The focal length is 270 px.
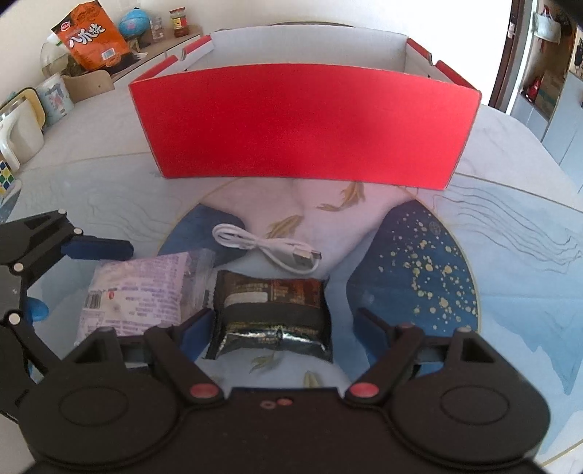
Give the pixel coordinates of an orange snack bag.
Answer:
(93, 34)

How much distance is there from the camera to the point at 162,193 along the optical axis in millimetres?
240

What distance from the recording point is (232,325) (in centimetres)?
12.3

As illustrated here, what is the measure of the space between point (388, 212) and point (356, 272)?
0.066 m

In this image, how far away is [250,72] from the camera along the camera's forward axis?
0.508 ft

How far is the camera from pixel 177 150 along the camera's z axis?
22.1 centimetres

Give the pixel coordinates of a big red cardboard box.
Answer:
[306,123]

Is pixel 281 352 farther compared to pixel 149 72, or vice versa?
pixel 149 72

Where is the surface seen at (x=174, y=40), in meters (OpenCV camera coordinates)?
(-0.440, -0.832, 0.774)

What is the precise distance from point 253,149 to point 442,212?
174 mm

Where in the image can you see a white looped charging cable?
(262, 248)

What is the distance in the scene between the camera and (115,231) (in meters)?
0.216

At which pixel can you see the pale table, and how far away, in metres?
(510, 255), 0.181 metres

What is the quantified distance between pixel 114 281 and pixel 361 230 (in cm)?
17.5

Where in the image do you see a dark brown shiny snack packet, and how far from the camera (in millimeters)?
(271, 314), 126 millimeters

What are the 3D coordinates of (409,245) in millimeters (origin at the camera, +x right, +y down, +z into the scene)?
(95, -3, 192)

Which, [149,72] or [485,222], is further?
[485,222]

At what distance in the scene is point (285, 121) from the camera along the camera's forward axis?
189 mm

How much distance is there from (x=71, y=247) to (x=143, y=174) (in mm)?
139

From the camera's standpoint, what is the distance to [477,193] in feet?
0.740

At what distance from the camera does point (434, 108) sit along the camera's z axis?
15.7 cm

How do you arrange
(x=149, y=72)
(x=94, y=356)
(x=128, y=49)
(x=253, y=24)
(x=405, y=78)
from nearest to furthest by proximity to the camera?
(x=94, y=356), (x=405, y=78), (x=149, y=72), (x=128, y=49), (x=253, y=24)
